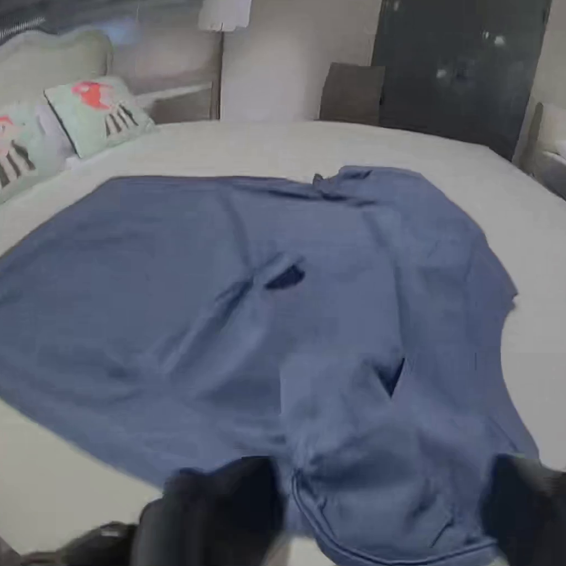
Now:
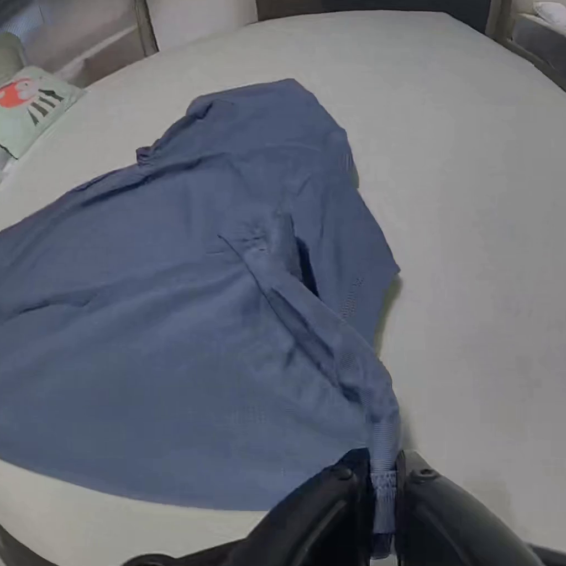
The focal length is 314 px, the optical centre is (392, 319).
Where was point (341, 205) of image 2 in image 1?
[470, 296]
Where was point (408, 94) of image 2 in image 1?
[487, 219]
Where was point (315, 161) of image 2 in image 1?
[438, 257]
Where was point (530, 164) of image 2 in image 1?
out of view
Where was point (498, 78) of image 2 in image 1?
[547, 215]
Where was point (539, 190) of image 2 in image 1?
out of view
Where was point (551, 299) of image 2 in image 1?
out of view
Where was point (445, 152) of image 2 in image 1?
[528, 271]
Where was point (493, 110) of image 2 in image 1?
[551, 242]
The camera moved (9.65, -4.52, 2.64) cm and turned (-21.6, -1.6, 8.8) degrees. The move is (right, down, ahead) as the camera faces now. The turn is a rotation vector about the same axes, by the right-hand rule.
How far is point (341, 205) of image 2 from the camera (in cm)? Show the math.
In image 1: (470, 296)
Lens distortion: small
Corrected for the turn = (470, 296) rotated by (21.6, 1.6, -8.8) degrees = (474, 152)
Disparity in x = 474 - 341 = 133 px
Pixels from centre = 474 - 392 = 82 px
Depth = (focal length * move right - pixels from centre * move ahead) / disparity = (314 * 9.65 - 82 * 2.64) / 133 = (3030.1 - 216.48) / 133 = 2813.62 / 133 = 21.2 cm
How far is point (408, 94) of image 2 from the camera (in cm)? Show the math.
In image 1: (487, 219)
Lens distortion: too large to triangulate
Estimated depth ≈ 32.2 cm
